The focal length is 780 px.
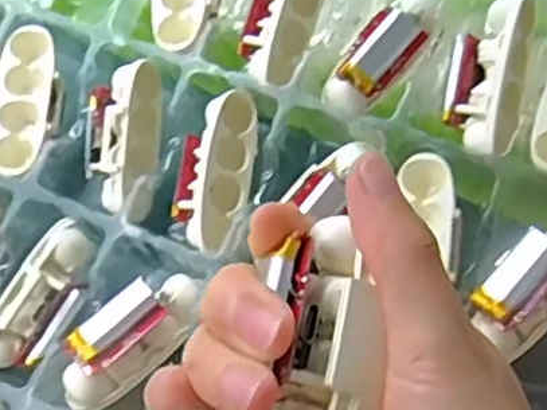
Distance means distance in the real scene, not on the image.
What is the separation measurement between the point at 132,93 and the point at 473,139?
0.445ft

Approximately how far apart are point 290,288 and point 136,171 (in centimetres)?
15.5

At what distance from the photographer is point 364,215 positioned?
181 mm

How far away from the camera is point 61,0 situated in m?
0.39

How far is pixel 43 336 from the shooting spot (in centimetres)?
30.1

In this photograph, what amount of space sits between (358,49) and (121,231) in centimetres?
11.5

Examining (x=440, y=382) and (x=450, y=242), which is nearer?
(x=440, y=382)

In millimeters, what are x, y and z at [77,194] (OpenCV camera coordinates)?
(-82, -5, 332)

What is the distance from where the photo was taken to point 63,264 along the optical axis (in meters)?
0.30

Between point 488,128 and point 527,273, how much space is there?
0.186 feet

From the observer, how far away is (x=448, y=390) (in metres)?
0.17

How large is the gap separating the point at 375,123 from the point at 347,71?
24 mm

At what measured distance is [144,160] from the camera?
12.75 inches

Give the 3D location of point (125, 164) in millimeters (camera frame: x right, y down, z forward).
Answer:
(-58, -16, 314)

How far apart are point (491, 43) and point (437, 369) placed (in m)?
0.16

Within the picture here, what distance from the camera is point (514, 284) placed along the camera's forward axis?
26.1cm

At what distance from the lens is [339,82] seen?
305 mm

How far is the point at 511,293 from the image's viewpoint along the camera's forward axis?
0.26 m

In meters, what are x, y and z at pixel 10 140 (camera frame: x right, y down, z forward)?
(-0.108, -0.027, 0.329)
